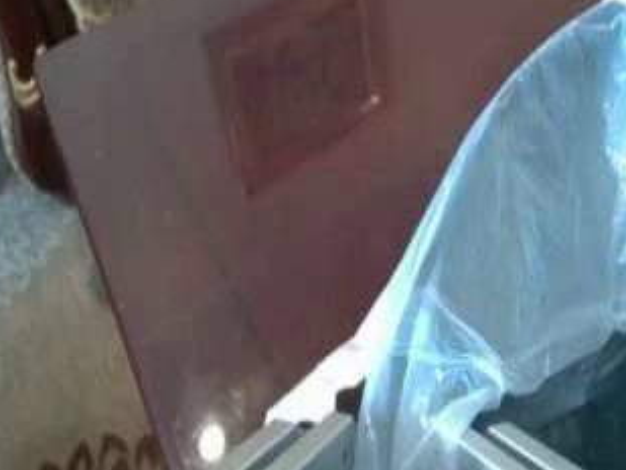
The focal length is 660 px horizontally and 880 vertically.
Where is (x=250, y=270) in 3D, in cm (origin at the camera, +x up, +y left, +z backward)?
(-2.5, 6.1, -65.9)

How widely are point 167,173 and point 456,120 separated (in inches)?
13.00

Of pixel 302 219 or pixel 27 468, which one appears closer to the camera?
pixel 302 219

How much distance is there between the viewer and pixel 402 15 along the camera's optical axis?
853 mm

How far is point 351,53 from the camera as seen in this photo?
0.827 meters

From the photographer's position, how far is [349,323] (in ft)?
1.983

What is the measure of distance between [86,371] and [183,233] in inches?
27.06

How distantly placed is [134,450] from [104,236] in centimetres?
54.6

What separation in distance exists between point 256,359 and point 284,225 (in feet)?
0.405

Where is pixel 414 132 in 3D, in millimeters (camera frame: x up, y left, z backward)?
(87, -113, -729)

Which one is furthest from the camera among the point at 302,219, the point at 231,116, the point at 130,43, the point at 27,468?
the point at 27,468

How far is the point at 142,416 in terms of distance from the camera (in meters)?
1.216

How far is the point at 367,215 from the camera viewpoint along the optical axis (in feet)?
2.209

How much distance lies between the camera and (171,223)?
0.714m

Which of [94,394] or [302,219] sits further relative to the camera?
[94,394]

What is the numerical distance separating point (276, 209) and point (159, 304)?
0.139 metres

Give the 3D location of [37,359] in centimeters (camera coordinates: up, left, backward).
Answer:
(-17.9, 53.4, -132.2)

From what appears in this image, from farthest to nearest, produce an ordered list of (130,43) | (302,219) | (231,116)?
(130,43)
(231,116)
(302,219)

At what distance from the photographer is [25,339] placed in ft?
4.443

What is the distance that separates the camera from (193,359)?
0.614 m

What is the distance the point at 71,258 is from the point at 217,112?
2.514 feet

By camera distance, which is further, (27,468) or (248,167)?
(27,468)

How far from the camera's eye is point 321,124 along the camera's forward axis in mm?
764
